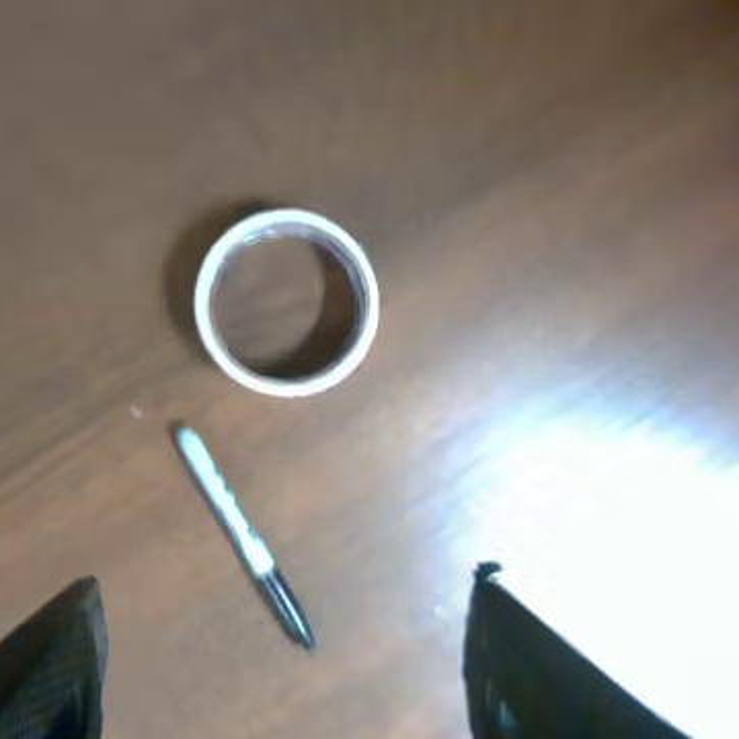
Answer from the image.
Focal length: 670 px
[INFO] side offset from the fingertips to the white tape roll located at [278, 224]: 7 mm to the left
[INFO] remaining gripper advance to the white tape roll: 264 mm
